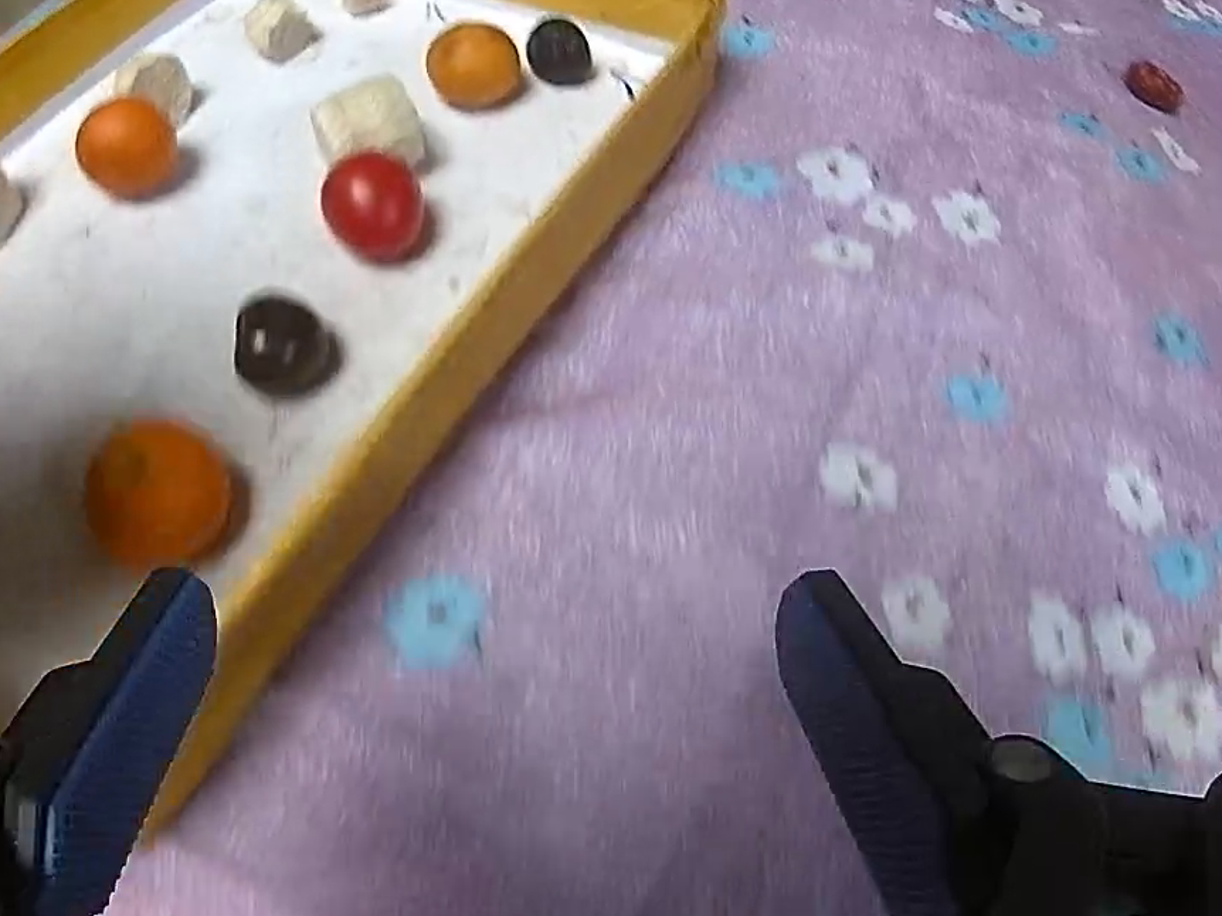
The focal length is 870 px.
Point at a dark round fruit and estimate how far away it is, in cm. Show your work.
Pixel: (285, 349)
Edge pixels: (234, 345), (335, 345)
Size in the image = 335 − 234 = 101 px
Actual size ≈ 2.5 cm
Depth = focal length × actual size / size in the image = 870 × 2.5 / 101 = 21.5 cm
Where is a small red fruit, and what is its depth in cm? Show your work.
Pixel: (372, 202)
Edge pixels: (372, 152), (372, 261)
Size in the image = 261 − 152 = 109 px
Actual size ≈ 3.0 cm
Depth = focal length × actual size / size in the image = 870 × 3.0 / 109 = 23.9 cm
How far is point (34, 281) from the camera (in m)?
0.253
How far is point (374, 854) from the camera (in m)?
0.151
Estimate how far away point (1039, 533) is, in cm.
18.3
